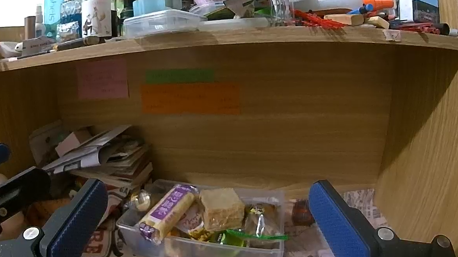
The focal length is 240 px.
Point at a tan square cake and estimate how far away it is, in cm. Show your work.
Position in the image: (222, 208)
Opposite edges: (202, 211), (245, 206)
Size in the image = √((245 − 202)² + (211 − 206)²) = 43 px
Actual size ≈ 5.9 cm
Depth = focal length × actual size ÷ size in the image = 240 × 5.9 ÷ 43 = 32.9 cm
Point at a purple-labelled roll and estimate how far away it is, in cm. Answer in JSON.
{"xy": [167, 210], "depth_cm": 33.2}
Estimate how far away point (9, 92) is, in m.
0.394
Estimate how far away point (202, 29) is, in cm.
22.3
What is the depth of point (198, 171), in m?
0.517
